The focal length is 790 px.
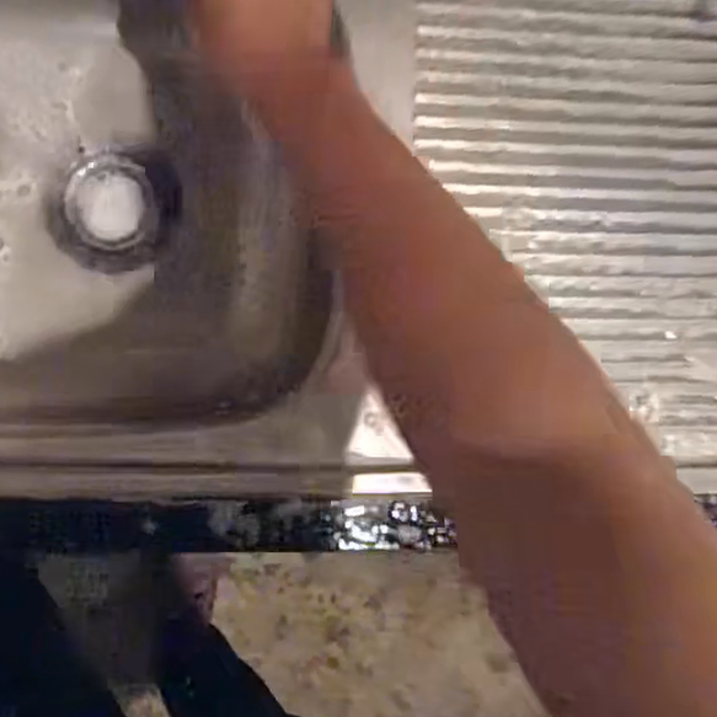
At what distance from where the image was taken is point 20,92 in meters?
0.562

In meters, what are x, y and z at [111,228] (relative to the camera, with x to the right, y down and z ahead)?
(-0.197, -0.103, 0.594)

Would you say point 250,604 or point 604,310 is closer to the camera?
point 604,310

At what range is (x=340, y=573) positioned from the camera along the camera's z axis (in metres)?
1.526

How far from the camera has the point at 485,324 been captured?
0.410 m

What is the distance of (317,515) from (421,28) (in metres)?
0.333

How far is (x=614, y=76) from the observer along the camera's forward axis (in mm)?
607

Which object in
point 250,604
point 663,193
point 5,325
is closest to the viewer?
point 5,325

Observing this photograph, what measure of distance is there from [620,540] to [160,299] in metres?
0.373

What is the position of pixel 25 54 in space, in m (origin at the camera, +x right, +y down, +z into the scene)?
(-0.257, -0.235, 0.566)

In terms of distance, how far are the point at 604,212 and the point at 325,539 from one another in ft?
1.005

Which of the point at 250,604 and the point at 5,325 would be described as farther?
the point at 250,604

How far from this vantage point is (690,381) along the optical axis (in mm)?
629

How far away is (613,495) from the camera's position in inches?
14.49

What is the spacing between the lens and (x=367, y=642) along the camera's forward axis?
1542 millimetres

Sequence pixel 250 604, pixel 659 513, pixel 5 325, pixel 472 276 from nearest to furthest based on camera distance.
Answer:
1. pixel 659 513
2. pixel 472 276
3. pixel 5 325
4. pixel 250 604

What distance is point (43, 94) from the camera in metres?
0.568

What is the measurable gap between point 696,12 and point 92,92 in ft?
1.394

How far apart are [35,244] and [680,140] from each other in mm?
469

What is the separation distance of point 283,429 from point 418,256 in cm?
16.5

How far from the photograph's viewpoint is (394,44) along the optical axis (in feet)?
1.803

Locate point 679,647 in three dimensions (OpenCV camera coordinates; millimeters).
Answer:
(118, 113, 344)

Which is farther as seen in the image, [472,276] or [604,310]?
[604,310]
